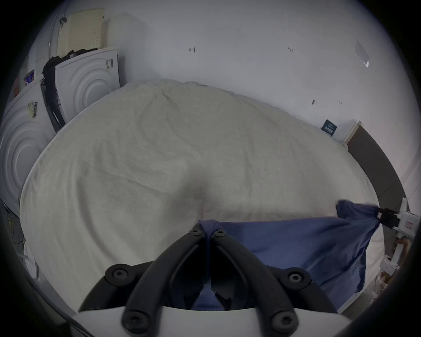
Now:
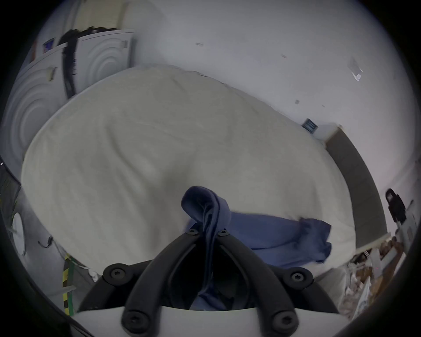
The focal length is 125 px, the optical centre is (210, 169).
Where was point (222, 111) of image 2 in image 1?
[232, 132]
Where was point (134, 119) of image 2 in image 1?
[108, 167]
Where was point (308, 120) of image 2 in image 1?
[327, 121]
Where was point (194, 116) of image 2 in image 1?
[191, 149]
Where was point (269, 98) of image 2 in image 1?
[282, 102]
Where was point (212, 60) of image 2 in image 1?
[210, 66]
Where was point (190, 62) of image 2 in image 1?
[186, 72]
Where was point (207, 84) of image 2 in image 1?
[209, 95]
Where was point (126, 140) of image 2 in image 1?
[98, 205]
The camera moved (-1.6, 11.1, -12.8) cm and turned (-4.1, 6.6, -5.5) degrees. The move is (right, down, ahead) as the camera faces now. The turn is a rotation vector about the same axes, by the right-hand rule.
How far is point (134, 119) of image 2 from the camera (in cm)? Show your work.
In image 1: (108, 167)
Lens distortion: too large to triangulate
Depth ≈ 31.5 cm
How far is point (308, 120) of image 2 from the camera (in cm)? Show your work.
In image 1: (327, 121)
Lens distortion: too large to triangulate
Depth ≈ 95.3 cm
